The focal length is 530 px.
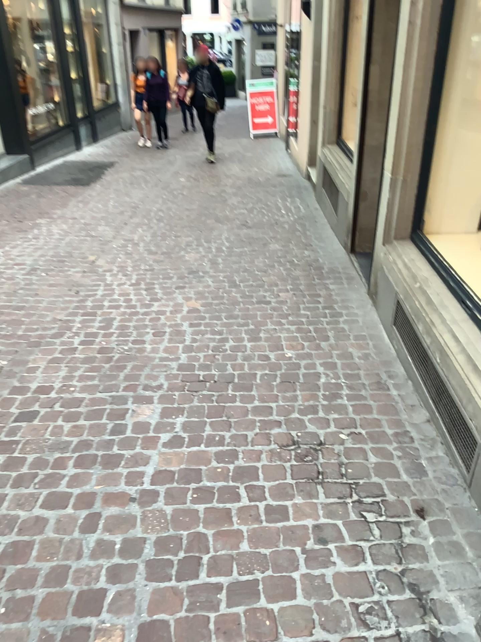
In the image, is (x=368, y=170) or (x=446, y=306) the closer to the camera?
(x=446, y=306)

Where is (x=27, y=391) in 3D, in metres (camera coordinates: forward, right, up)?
(2.68, -1.07, -0.39)

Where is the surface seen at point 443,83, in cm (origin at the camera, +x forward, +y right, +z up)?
(282, 108, 122)

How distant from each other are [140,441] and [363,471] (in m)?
0.93

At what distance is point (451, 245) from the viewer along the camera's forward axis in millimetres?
2918

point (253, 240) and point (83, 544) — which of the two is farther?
point (253, 240)

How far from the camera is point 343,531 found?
5.85 ft

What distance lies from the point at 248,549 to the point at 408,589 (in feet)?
1.64

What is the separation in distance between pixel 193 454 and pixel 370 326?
1.49 metres

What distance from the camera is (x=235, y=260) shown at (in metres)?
4.41

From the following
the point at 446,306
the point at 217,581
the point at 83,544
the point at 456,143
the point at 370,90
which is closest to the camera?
the point at 217,581

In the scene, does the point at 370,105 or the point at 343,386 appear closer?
the point at 343,386

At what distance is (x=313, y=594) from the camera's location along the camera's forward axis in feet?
5.16

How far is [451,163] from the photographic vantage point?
116 inches

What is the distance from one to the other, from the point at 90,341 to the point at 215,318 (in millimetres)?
781

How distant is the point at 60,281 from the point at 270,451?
2586 mm

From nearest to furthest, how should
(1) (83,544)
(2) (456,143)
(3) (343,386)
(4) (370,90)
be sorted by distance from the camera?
(1) (83,544) → (3) (343,386) → (2) (456,143) → (4) (370,90)

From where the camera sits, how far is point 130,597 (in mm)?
1590

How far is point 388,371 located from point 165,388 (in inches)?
44.6

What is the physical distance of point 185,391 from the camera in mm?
2637

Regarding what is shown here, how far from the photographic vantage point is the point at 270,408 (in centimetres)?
247

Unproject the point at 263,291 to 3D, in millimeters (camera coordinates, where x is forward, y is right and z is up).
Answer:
(3785, 168, 164)

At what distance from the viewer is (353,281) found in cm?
389
